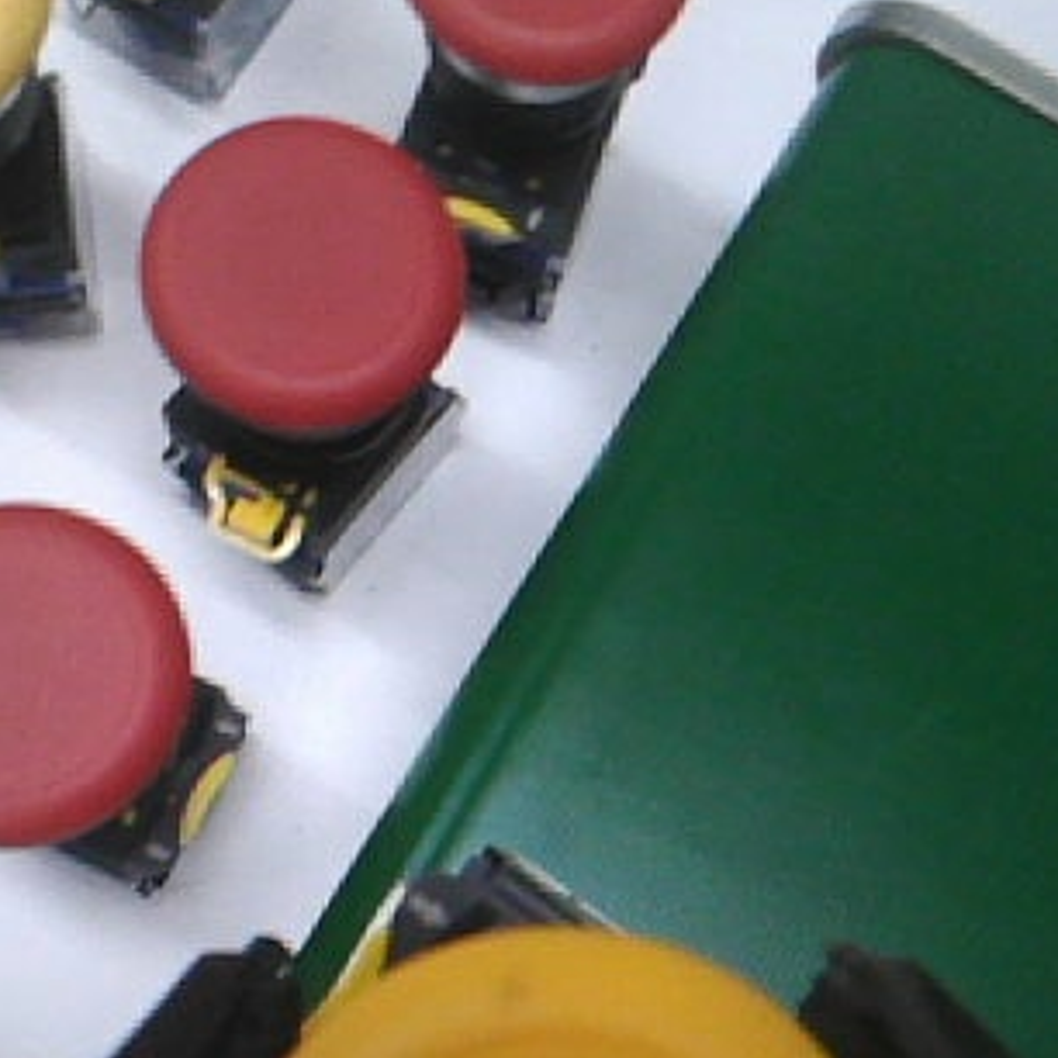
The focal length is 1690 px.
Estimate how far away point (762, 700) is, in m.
0.199
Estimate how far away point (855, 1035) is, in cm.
11.3
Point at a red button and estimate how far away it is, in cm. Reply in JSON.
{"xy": [12, 655], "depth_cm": 18.4}
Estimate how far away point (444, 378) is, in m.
0.275
